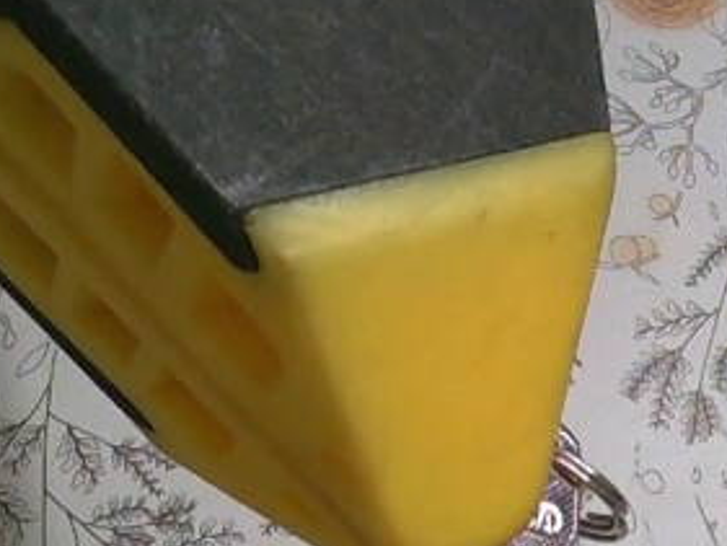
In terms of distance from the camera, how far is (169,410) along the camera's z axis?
10.4 centimetres

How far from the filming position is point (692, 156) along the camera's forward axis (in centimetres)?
29.9

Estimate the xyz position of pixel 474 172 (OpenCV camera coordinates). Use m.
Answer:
(0.009, -0.008, 0.081)

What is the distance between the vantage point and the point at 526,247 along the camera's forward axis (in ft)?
0.275

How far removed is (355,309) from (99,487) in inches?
7.38

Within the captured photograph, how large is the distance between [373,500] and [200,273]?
2.4 centimetres

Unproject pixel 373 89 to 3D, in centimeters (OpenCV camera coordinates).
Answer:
(0.1, -1.4, 8.0)

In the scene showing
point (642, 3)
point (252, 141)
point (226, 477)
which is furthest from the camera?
point (642, 3)

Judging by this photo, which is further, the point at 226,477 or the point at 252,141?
the point at 226,477

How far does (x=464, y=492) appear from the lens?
87mm

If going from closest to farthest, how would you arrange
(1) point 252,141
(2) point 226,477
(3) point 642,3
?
(1) point 252,141, (2) point 226,477, (3) point 642,3

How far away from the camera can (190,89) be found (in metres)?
0.075

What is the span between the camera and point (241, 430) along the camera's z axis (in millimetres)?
94

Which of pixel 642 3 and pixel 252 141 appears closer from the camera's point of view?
pixel 252 141

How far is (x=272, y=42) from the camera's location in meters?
0.078

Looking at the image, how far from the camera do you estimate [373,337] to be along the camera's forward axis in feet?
0.257

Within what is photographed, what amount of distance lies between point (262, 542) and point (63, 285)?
149 mm

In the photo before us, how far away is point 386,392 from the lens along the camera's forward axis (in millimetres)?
80

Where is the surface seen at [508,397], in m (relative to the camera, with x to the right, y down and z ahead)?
(0.013, 0.011, 0.087)

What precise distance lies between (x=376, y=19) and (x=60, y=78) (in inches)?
0.95

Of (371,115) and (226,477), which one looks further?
(226,477)
